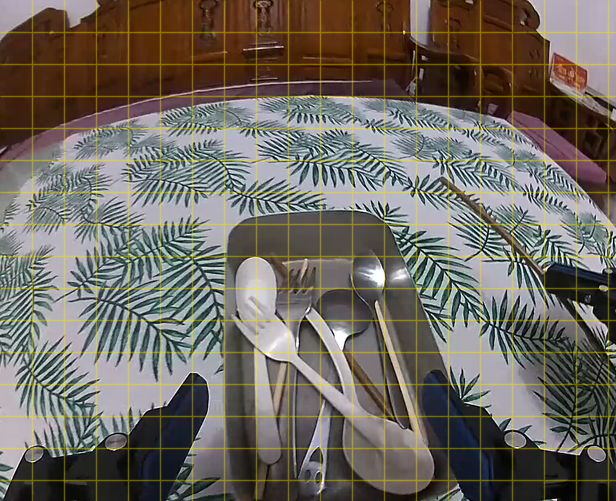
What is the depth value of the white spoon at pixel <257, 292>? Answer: ~23.3 centimeters.
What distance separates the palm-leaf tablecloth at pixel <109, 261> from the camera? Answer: ~28.7 centimeters.
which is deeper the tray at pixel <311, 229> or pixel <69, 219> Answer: Pixel <69, 219>.
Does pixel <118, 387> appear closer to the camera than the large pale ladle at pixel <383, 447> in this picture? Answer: No.
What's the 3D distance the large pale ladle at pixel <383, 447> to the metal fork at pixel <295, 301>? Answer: ~11.8 centimeters.
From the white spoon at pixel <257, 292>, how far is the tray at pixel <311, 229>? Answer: ~7.0 centimeters.
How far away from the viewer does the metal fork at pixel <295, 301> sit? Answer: ~22.8 centimeters.
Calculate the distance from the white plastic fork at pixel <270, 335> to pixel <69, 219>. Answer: ~34.8 centimeters.
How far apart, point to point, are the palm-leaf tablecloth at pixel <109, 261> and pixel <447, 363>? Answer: ~33.2 centimeters.
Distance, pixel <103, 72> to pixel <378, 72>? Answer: ~118.1 centimeters.
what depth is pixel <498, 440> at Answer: ~6.9 centimeters.
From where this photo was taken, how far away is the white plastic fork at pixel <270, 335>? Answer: ~20.9 centimeters.
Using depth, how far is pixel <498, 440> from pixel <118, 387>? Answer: ~24.2 centimeters.
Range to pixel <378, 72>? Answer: ~116.8 centimeters.
